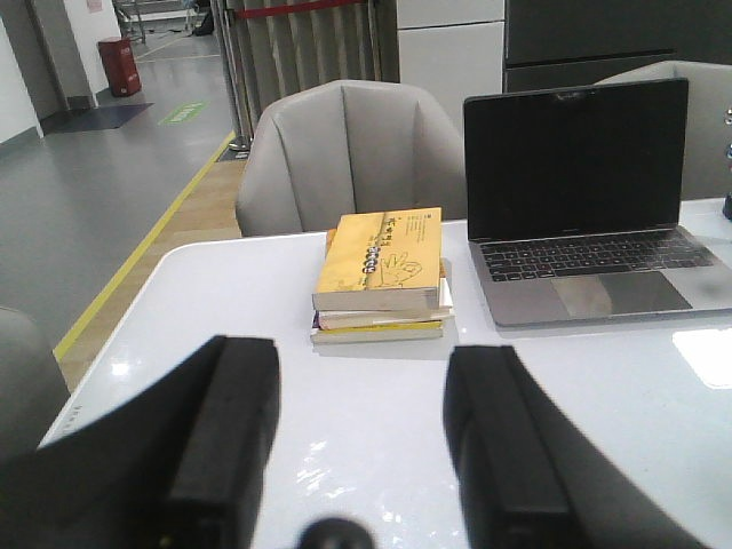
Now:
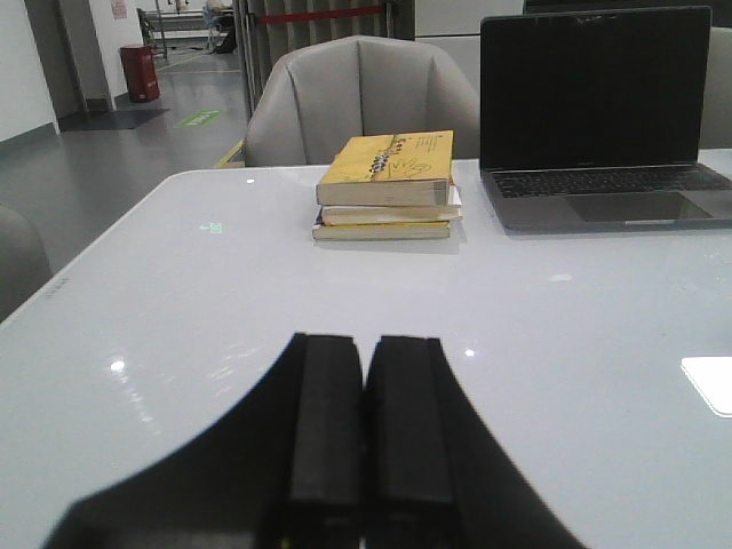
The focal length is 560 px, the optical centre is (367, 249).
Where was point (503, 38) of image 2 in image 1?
[485, 115]
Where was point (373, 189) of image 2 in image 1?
[367, 296]
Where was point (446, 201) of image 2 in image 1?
[438, 304]
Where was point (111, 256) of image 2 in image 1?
[118, 372]
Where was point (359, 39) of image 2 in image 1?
[343, 83]
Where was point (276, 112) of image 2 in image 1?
[265, 168]
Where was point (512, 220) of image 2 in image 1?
[503, 315]
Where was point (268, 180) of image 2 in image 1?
[263, 255]
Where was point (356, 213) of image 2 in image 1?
[351, 317]
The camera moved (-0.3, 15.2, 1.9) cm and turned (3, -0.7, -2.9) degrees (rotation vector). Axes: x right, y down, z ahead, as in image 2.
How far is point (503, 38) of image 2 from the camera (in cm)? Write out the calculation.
Same point in image 1: (485, 115)
Lens distortion: small
Without the rotation = (485, 115) rotated by (-3, 0.7, 2.9) degrees = (497, 152)
Shift in y = 152 − 38 = 114 px
Pixels from centre = 152 − 249 = -97 px
Depth = (focal length × move down − pixels from centre × move ahead) / shift = (560 × 15.2 − (-97) × 1.9) / 114 = (8512 − (-184.3)) / 114 = 8696.3 / 114 = 76.3 cm
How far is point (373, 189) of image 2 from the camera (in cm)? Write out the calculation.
Same point in image 1: (367, 296)
Lens distortion: small
Without the rotation = (367, 296) rotated by (-3, 0.7, 2.9) degrees = (371, 326)
Shift in y = 326 − 189 = 137 px
Pixels from centre = 326 − 249 = 77 px
Depth = (focal length × move down − pixels from centre × move ahead) / shift = (560 × 15.2 − 77 × 1.9) / 137 = (8512 − 146.3) / 137 = 8365.7 / 137 = 61.1 cm
